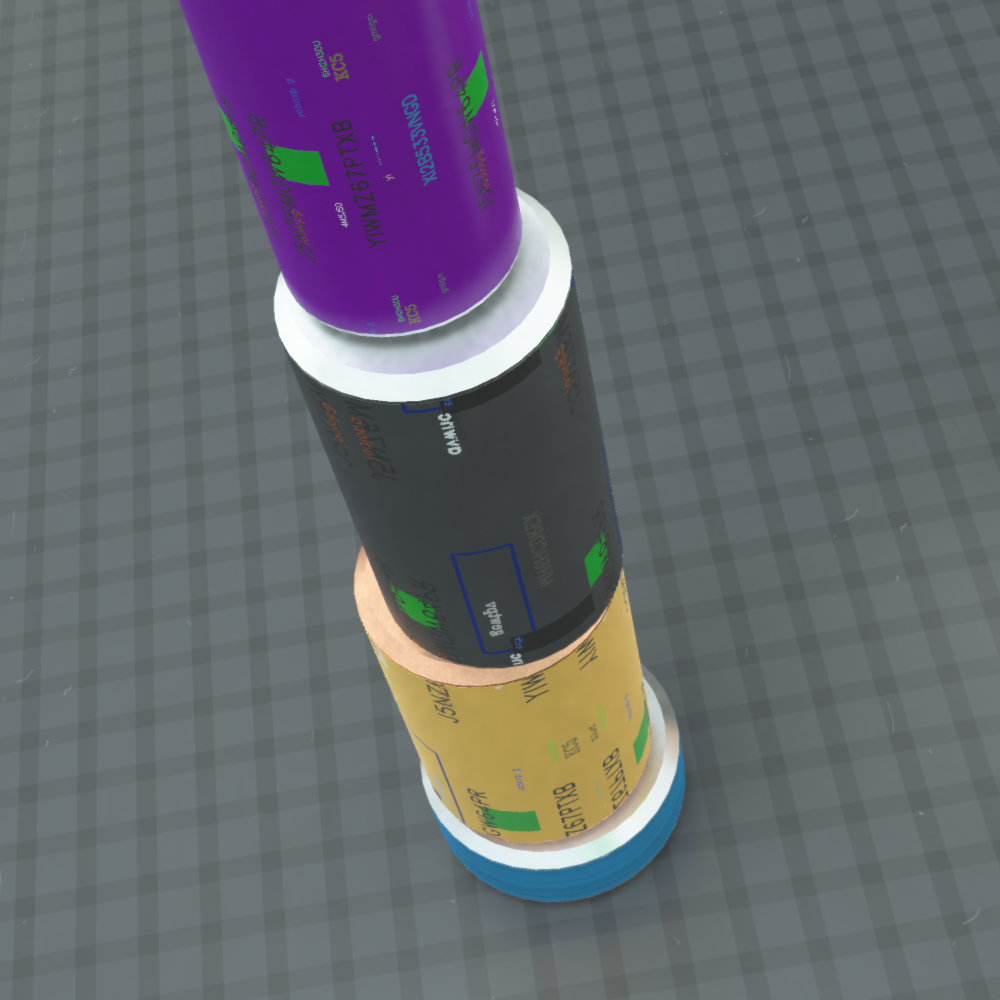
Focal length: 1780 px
At what distance from the camera does point (554, 950) appear? -> 57 centimetres
Give me the depth of the can at (474, 461). -> 39 centimetres
how far behind point (446, 248), depth-wise, is point (839, 241)? -> 37 centimetres
Which is the closer of the two, point (376, 594) or point (203, 49)? -> Point (203, 49)
Give me the range from the camera to point (902, 200). -> 73 centimetres
Looking at this photo, what's the depth of point (798, 75)? -> 78 centimetres
